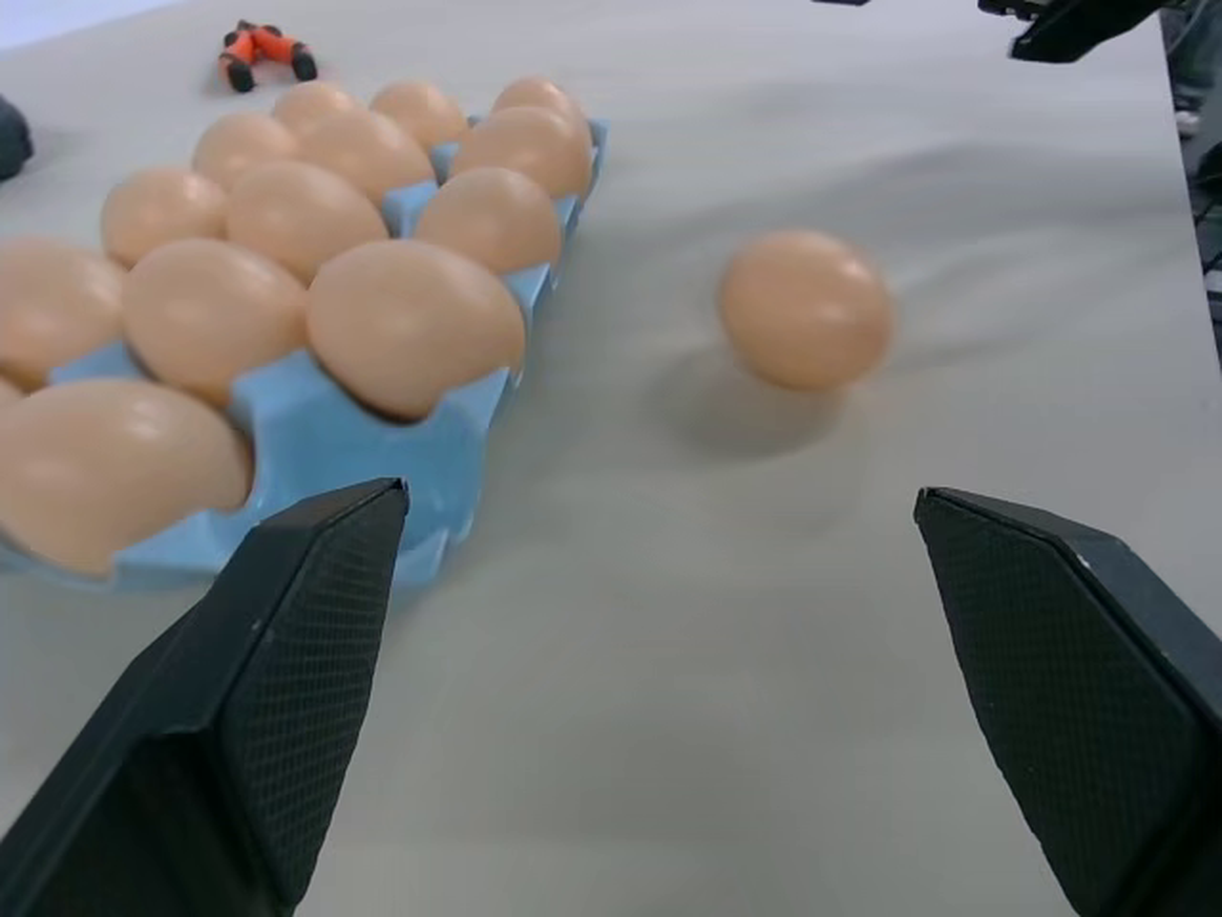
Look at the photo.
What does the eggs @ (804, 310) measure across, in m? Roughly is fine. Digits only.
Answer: 0.04
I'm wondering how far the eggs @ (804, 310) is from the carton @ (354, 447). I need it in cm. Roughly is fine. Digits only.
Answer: 10
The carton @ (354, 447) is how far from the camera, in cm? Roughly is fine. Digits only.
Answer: 15
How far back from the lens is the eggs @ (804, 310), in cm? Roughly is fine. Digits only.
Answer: 17
